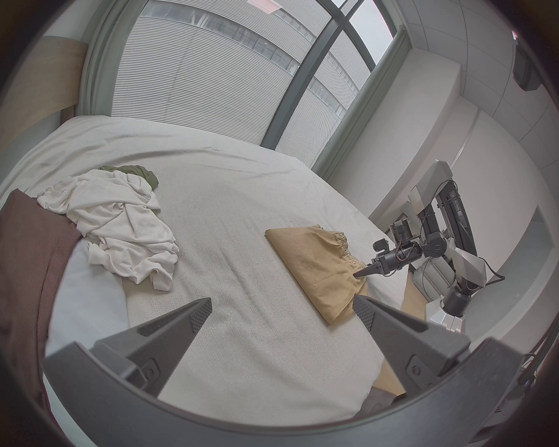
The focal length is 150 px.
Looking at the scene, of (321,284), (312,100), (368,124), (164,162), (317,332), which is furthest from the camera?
(368,124)

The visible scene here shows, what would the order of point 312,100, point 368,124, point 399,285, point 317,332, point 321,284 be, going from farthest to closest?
point 368,124, point 312,100, point 399,285, point 321,284, point 317,332

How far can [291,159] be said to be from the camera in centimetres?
138.3

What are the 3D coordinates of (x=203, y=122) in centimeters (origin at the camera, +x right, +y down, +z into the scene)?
(-59.3, -79.3, 96.3)

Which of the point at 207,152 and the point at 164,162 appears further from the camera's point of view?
the point at 207,152

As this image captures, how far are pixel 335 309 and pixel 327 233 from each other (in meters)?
0.226

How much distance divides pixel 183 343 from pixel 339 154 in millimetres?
2097

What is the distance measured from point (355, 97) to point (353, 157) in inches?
29.90

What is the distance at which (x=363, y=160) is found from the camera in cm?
169.7

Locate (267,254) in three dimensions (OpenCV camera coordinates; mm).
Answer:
(-24, 68, 329)

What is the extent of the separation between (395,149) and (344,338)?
2.060 m

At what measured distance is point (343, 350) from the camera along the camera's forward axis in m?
0.214

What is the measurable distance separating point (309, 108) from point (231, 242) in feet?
5.204

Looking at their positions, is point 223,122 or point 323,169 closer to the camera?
point 223,122

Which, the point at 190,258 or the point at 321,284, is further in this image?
the point at 321,284

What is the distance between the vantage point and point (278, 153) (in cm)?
132.0

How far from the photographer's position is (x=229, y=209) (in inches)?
14.88

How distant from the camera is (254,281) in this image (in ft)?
0.861

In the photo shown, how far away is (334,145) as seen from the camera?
1.597 m

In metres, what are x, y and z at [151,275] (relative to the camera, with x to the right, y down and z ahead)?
(-0.178, 0.072, 0.164)

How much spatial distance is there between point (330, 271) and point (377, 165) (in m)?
1.891

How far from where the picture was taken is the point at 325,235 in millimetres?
423

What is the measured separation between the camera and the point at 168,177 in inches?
13.76
